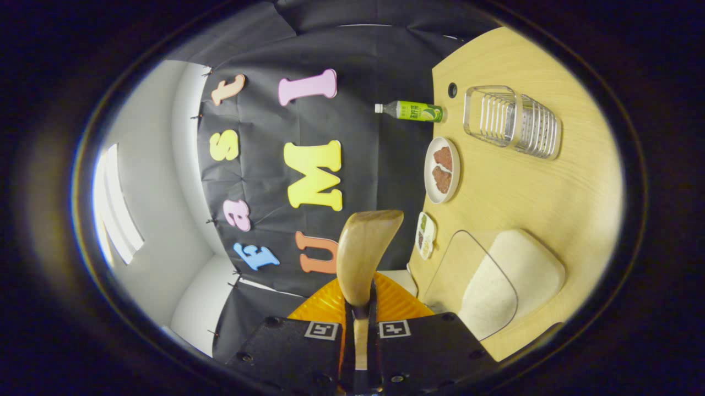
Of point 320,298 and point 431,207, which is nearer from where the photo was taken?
point 320,298

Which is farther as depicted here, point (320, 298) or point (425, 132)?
point (425, 132)

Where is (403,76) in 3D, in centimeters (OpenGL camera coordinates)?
(21.7, 61.9, -56.9)

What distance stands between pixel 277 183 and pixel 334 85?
64.5 cm

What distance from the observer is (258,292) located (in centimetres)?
112.9

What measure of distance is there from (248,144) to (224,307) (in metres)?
1.440

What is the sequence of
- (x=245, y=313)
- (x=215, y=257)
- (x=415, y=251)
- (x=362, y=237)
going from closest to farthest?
(x=362, y=237), (x=415, y=251), (x=245, y=313), (x=215, y=257)

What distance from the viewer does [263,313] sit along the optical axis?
3.135 feet

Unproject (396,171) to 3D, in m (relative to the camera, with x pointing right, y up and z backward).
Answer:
(0.192, 0.152, -0.777)

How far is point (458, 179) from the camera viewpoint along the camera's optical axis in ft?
1.301

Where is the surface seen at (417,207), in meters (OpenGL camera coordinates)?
(0.310, -0.033, -0.824)

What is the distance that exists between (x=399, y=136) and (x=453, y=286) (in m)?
0.673

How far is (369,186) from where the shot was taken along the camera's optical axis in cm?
82.4

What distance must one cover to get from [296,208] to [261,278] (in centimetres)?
83.0

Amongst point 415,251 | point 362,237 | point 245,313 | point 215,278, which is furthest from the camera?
point 215,278

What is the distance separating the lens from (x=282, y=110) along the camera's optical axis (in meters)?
0.719

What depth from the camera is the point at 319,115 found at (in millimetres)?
712

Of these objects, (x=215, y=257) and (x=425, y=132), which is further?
(x=215, y=257)

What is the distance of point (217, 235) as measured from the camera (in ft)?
3.848

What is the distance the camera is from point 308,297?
1148mm

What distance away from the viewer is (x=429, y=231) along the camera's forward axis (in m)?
0.589

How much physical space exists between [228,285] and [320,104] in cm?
175.0

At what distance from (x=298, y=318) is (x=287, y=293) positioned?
4.642 ft
